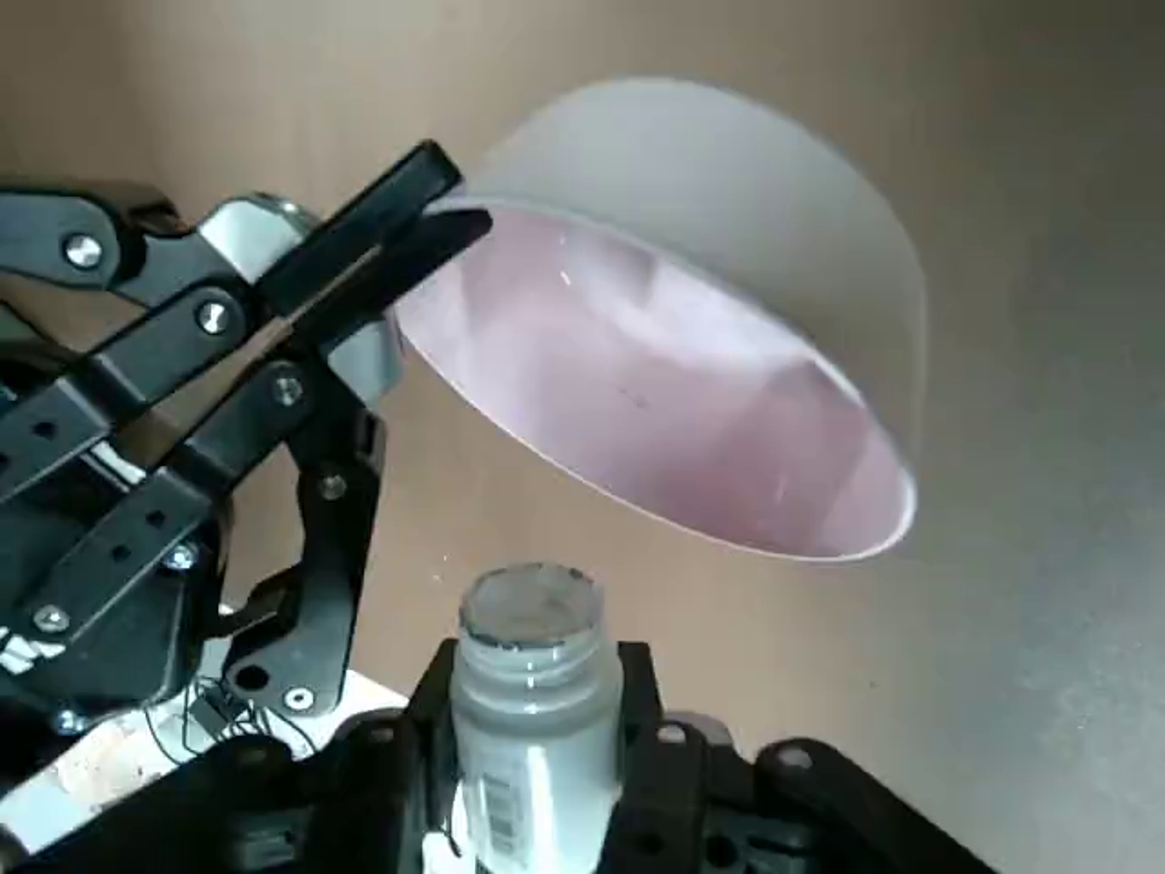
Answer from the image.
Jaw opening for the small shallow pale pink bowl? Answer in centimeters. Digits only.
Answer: 9.9
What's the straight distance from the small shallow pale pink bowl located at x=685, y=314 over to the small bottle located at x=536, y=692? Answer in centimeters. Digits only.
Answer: 12.4
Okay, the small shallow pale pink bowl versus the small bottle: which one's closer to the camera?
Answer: small bottle
